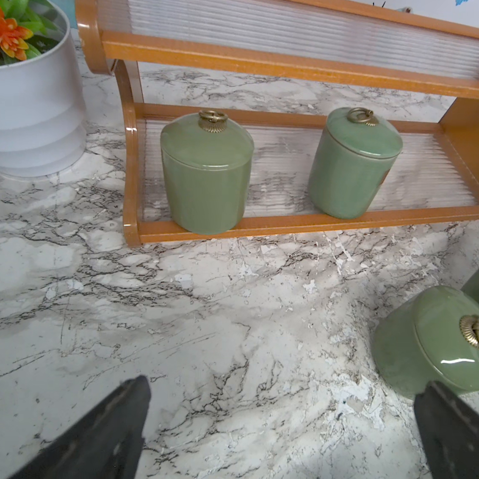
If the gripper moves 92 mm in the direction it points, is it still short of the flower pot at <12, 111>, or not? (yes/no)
yes
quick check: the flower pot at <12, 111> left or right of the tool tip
Easy: left.
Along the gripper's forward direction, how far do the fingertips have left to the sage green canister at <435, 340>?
Close to 0.090 m.
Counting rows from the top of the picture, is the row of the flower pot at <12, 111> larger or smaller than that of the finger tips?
The row number is smaller for the flower pot at <12, 111>.
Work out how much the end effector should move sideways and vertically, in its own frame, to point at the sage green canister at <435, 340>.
To line the gripper up with the sage green canister at <435, 340> in its own frame, it should move 0.114 m right and 0.074 m down.
